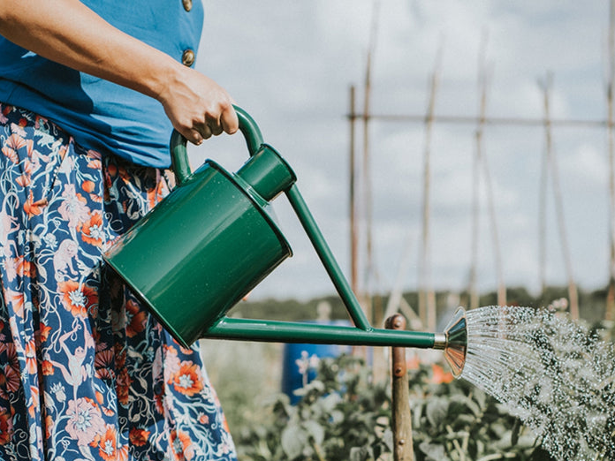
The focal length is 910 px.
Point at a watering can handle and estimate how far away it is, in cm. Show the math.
Location: (182, 145)
Opposite edges: (173, 160), (259, 127)
Apparent size = √((259 - 173)² + (160 - 127)²) = 92 px
Physical size ≈ 15.9 cm
Distance = focal length × physical size / apparent size = 910 × 15.9 / 92 = 157.3 cm
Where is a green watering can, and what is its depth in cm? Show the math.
Location: (240, 255)
Opposite edges: (148, 213), (462, 360)
Apparent size = √((462 - 148)² + (360 - 213)²) = 347 px
Physical size ≈ 57.9 cm
Distance = focal length × physical size / apparent size = 910 × 57.9 / 347 = 151.8 cm
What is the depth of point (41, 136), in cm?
162.9
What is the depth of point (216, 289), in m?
1.526
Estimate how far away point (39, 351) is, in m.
1.617
